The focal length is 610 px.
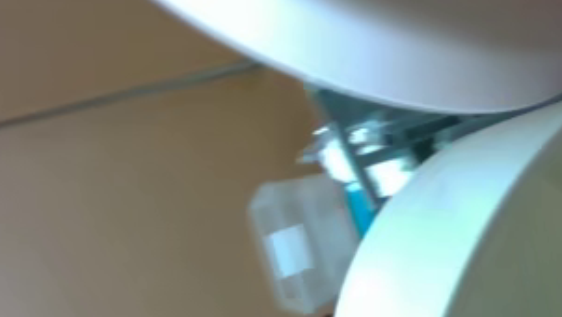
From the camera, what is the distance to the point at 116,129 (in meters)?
1.163

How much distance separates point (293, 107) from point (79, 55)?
35.3cm

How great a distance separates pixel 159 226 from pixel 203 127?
20.0 cm

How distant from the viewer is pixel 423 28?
137 mm

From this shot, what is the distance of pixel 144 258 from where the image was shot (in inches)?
45.49

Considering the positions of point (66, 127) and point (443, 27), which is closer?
point (443, 27)

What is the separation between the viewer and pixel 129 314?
1.144 meters

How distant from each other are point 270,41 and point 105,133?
3.487 ft

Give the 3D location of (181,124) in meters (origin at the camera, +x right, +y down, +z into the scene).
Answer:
(-0.178, -0.063, 1.177)

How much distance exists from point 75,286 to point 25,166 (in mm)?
226

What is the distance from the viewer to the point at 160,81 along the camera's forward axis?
3.627 feet

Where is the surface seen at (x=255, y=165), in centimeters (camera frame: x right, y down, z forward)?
(-4.2, 1.4, 119.2)

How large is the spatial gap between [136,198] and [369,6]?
1067 millimetres

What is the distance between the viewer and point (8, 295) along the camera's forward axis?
112.5 centimetres

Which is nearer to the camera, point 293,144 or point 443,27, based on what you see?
point 443,27

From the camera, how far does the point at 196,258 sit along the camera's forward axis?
45.94 inches

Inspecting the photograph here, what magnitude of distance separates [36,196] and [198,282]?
12.47 inches

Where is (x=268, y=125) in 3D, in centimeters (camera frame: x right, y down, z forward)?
(-1.8, -6.2, 119.8)

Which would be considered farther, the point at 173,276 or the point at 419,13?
the point at 173,276

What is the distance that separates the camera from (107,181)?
1.156 meters

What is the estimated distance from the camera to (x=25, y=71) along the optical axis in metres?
1.050
